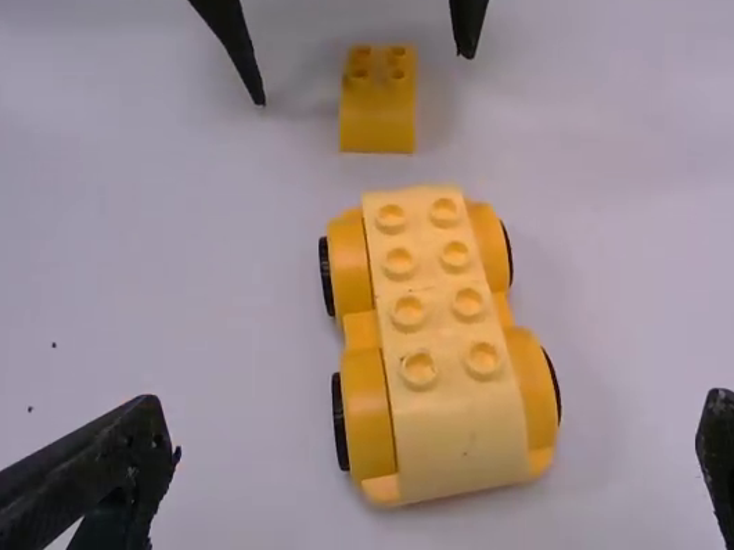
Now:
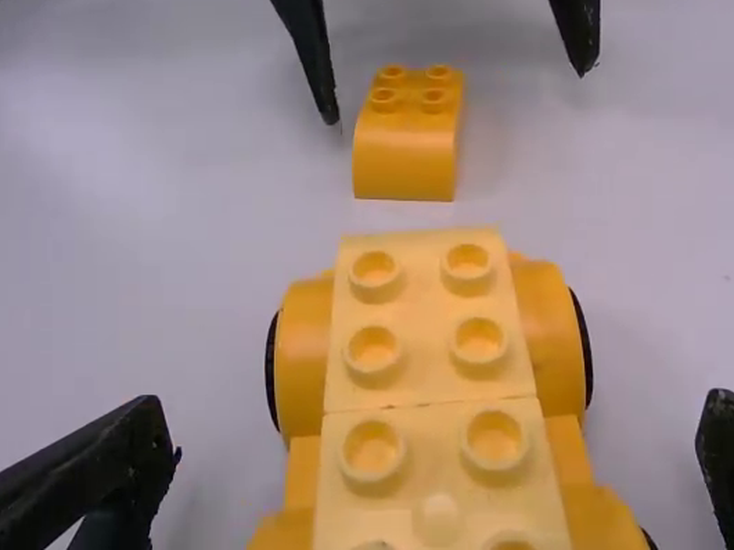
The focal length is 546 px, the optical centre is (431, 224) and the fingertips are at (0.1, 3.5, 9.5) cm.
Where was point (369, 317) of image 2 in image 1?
[393, 243]
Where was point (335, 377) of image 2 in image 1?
[378, 276]
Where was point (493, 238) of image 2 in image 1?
[457, 193]
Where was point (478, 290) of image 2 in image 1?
[451, 225]
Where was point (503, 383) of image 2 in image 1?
[470, 274]
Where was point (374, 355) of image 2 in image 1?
[400, 263]
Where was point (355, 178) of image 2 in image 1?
[341, 137]
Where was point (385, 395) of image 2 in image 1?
[408, 284]
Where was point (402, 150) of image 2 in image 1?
[376, 116]
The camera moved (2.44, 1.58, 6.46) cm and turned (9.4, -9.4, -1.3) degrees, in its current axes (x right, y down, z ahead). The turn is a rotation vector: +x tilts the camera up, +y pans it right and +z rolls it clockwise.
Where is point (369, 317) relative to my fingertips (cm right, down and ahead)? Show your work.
Same point in image 1: (393, 243)
Lens distortion: small
Without the rotation = (393, 243) rotated by (-9.4, 9.4, 1.3) degrees = (482, 334)
Disparity in x = 482 - 369 = 113 px
Pixels from centre = 482 - 431 = 51 px
Depth = (focal length * move right - pixels from centre * move ahead) / disparity = (546 * 2.44 - 51 * 6.46) / 113 = (1332.24 - 329.46) / 113 = 1002.78 / 113 = 8.9 cm
Right of the camera = (x - centre x) * depth / focal length = (369 - 431) * 8.9 / 546 = -1.0 cm
Down from the camera = (y - centre y) * depth / focal length = (317 - 224) * 8.9 / 546 = 1.5 cm
From the fingertips = (right, down, depth) - fingertips = (-1.0, 1.5, 8.9) - (0.1, 3.5, 9.5) = (-1.1, -2.0, -0.6) cm
Between the fingers? no
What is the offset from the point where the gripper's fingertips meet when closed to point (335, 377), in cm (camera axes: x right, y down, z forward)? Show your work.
Same point in image 1: (378, 276)
Lens distortion: small
Without the rotation = (378, 276) rotated by (-9.4, 9.4, 1.3) degrees = (466, 368)
Disparity in x = 466 - 335 = 131 px
Pixels from centre = 466 - 431 = 35 px
Depth = (focal length * move right - pixels from centre * move ahead) / disparity = (546 * 2.44 - 35 * 6.46) / 131 = (1332.24 - 226.1) / 131 = 1106.14 / 131 = 8.4 cm
Right of the camera = (x - centre x) * depth / focal length = (335 - 431) * 8.4 / 546 = -1.5 cm
Down from the camera = (y - centre y) * depth / focal length = (377 - 224) * 8.4 / 546 = 2.4 cm
From the fingertips = (right, down, depth) - fingertips = (-1.5, 2.4, 8.4) - (0.1, 3.5, 9.5) = (-1.6, -1.1, -1.1) cm
Between the fingers? maybe
